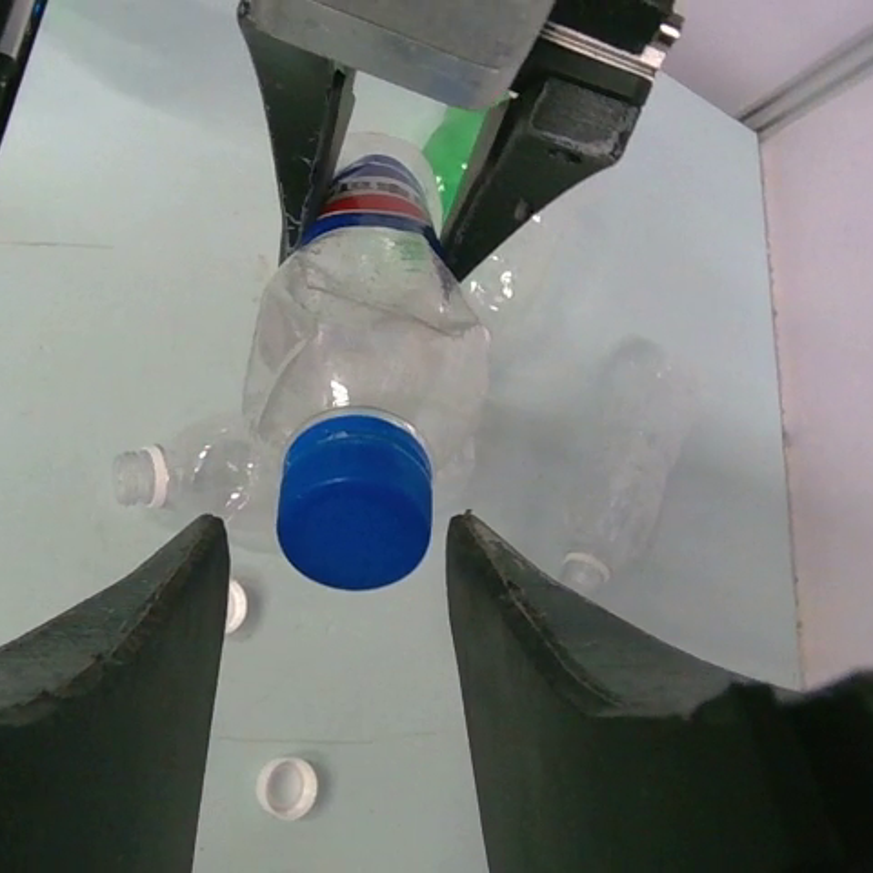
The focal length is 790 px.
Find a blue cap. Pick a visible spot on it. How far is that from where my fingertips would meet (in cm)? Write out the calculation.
Where the fingertips would meet: at (333, 532), depth ≈ 14.9 cm
Blue cap: at (355, 508), depth ≈ 14.3 cm
Ahead = object depth − fingertip depth = 14.3 − 14.9 = -0.6 cm
Right of the fingertips ≈ 0.4 cm
Down from the fingertips ≈ -0.5 cm
Straight-line distance = √(ahead² + right² + down²) = √((-0.6)² + 0.4² + (-0.5)²) = 0.9 cm
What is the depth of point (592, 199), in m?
0.69
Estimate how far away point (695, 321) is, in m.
0.72
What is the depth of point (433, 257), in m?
0.21
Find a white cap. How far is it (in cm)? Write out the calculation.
Position in the image: (284, 781)
Edge pixels: (286, 757), (286, 819)
Apparent size = 819 − 757 = 62 px
Actual size ≈ 3.2 cm
Depth = focal length × actual size ÷ apparent size = 790 × 3.2 ÷ 62 = 40.8 cm
